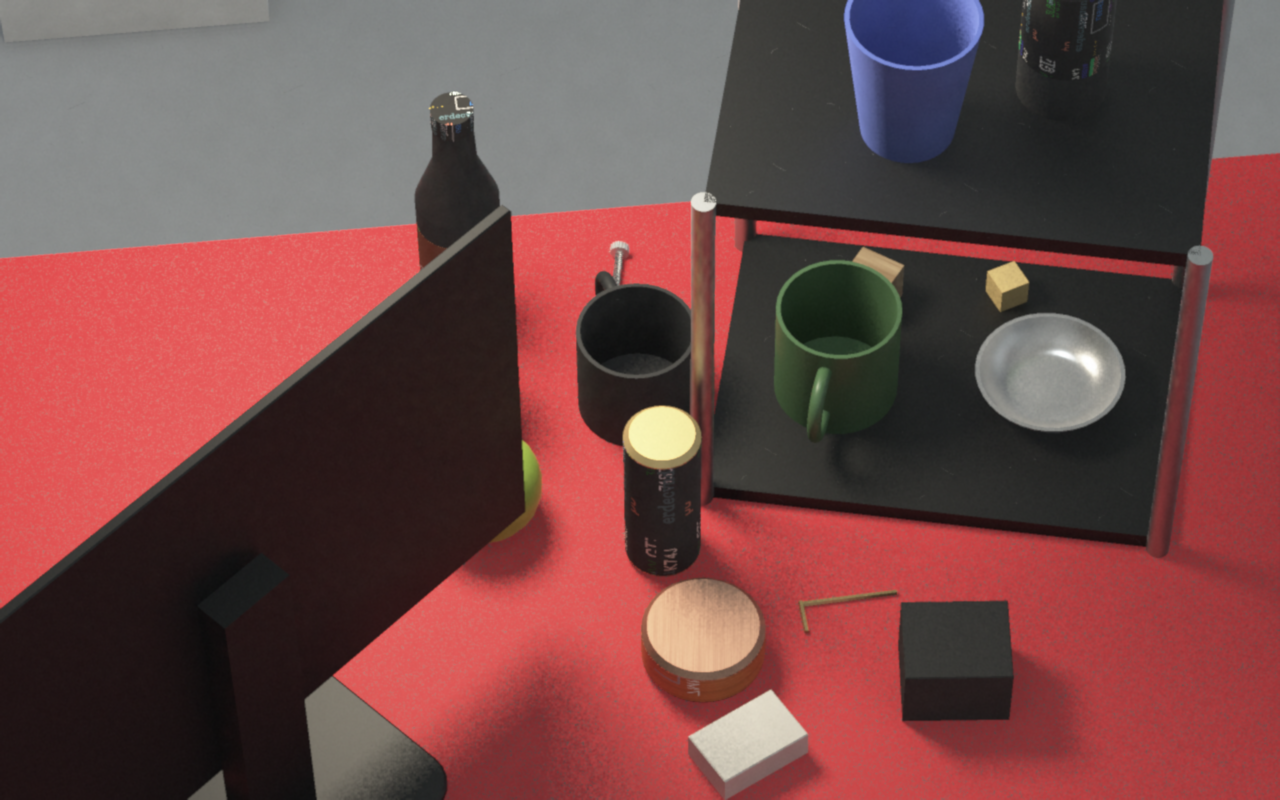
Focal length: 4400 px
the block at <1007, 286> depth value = 10.4 feet
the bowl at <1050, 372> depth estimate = 10.3 feet
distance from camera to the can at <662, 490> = 9.8 feet
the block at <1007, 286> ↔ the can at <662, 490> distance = 1.1 feet
